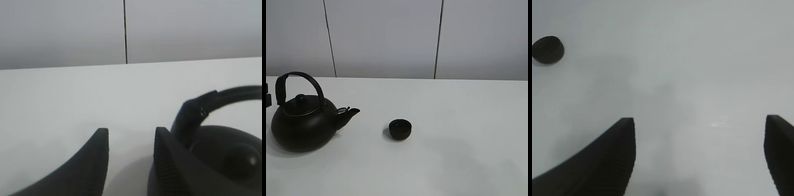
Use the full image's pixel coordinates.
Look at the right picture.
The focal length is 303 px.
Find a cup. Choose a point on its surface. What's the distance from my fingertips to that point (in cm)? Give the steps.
Where the fingertips would meet: at (704, 154), depth ≈ 12.0 cm
Cup: at (547, 49), depth ≈ 45.0 cm
Ahead = object depth − fingertip depth = 45.0 − 12.0 = 33.0 cm
Right of the fingertips ≈ -21.6 cm
Down from the fingertips ≈ -7.1 cm
Total distance = √(ahead² + right² + down²) = √(33.0² + (-21.6)² + (-7.1)²) = 40.1 cm
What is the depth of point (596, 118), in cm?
40.3
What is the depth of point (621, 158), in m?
0.10
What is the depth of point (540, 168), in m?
0.37
